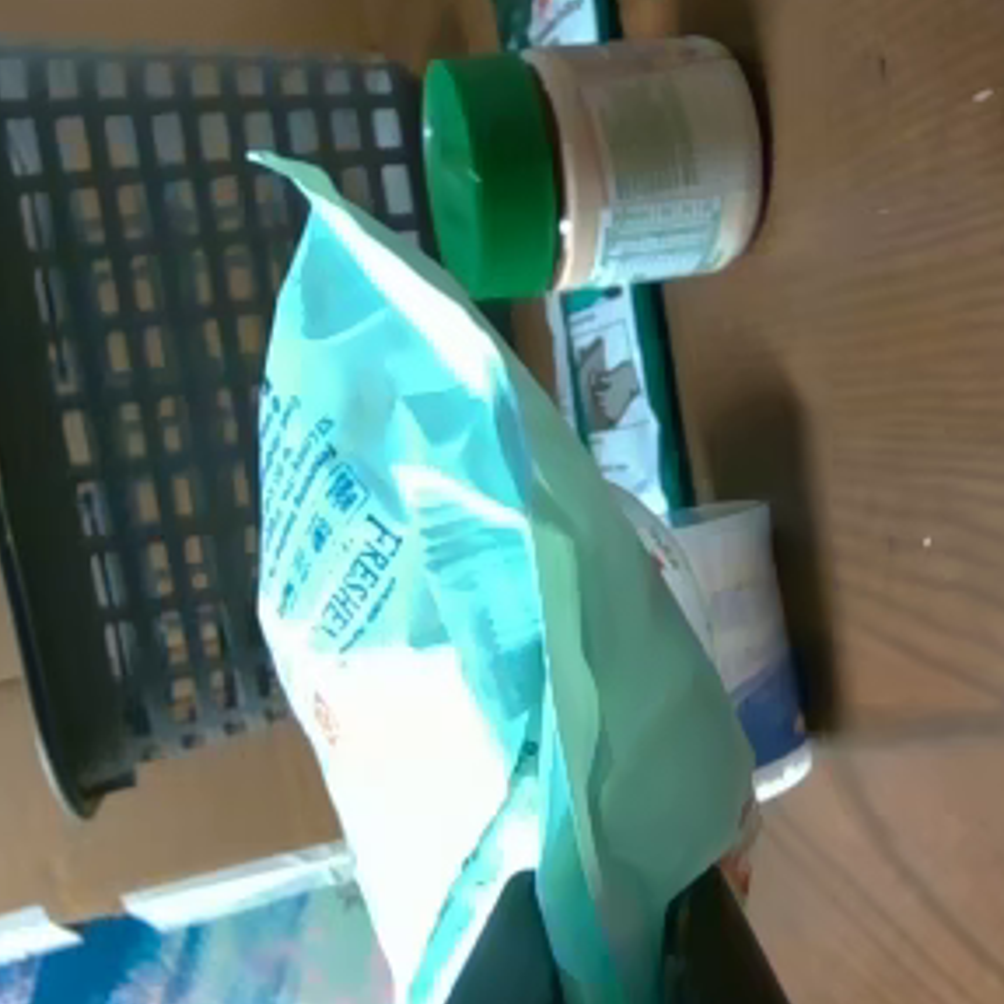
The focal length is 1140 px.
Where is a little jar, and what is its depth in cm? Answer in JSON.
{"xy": [589, 141], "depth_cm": 29.1}
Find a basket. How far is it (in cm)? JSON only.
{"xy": [113, 232], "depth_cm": 56.3}
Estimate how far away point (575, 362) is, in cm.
46.0
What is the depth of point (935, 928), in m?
0.301
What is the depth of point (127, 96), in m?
0.557
